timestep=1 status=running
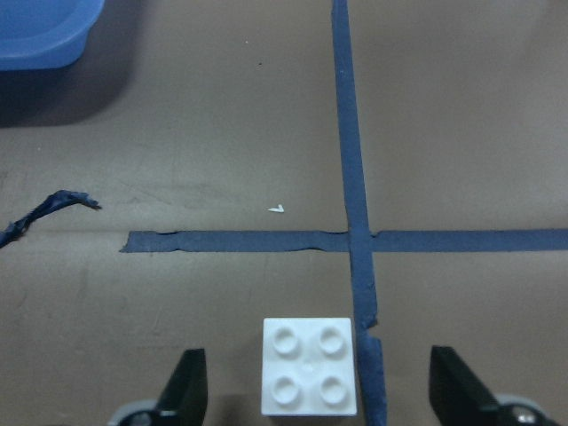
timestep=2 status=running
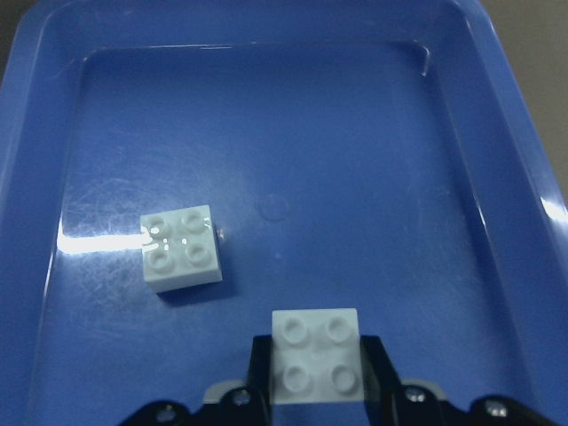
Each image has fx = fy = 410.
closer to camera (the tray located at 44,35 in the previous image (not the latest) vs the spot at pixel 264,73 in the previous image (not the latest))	the tray located at 44,35 in the previous image (not the latest)
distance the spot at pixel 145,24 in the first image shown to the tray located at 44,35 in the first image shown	6.6 centimetres
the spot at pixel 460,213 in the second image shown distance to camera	21.8 centimetres
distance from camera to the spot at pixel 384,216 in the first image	19.2 centimetres
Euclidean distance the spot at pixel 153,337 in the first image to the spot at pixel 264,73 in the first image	15.0 centimetres
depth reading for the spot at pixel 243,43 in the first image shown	24.2 centimetres
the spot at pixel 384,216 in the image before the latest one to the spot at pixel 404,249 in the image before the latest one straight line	1.8 centimetres
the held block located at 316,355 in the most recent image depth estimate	15.1 centimetres
